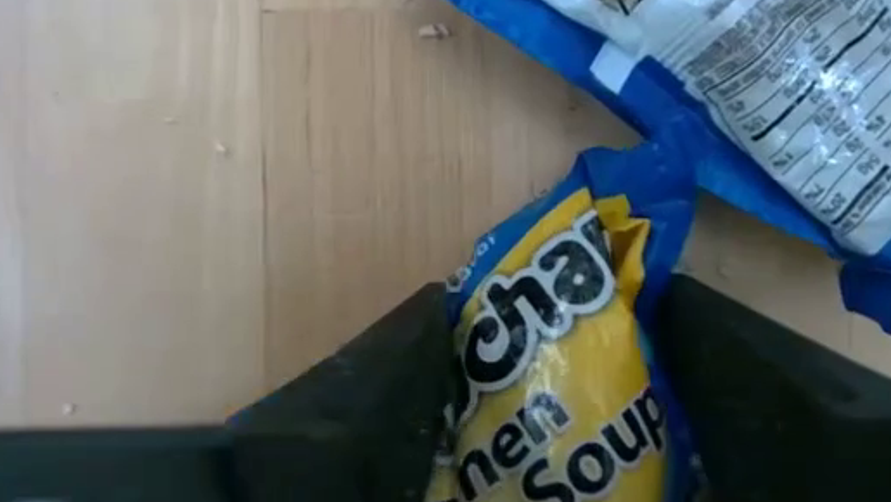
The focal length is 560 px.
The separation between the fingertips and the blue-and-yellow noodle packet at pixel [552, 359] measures 21 mm.
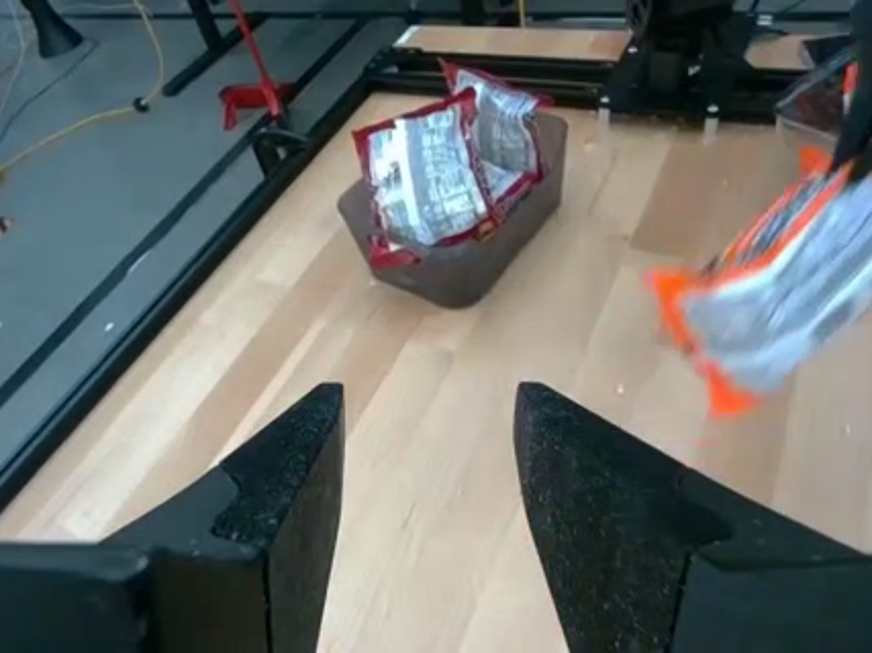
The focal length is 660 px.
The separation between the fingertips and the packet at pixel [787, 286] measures 295 mm.
